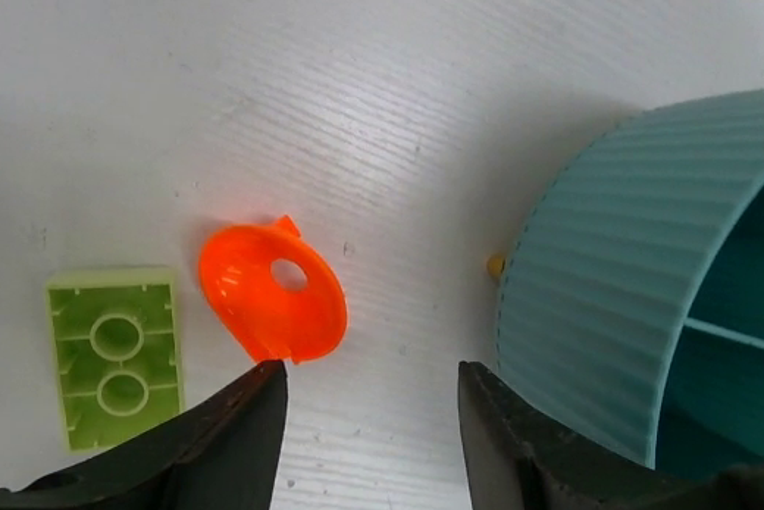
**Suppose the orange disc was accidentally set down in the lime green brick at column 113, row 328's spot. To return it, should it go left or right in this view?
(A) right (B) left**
(A) right

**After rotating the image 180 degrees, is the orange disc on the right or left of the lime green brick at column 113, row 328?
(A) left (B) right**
(A) left

